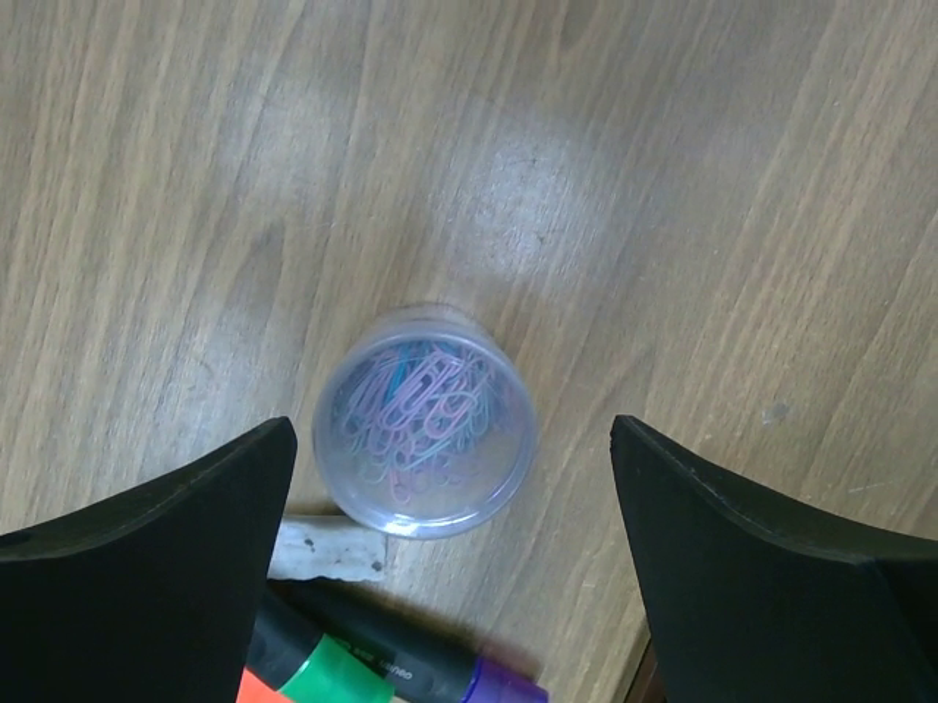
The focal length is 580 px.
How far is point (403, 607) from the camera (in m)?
0.22
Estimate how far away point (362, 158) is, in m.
0.19
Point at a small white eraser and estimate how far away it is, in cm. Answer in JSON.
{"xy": [334, 547], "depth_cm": 19.9}
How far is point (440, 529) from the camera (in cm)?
16.5
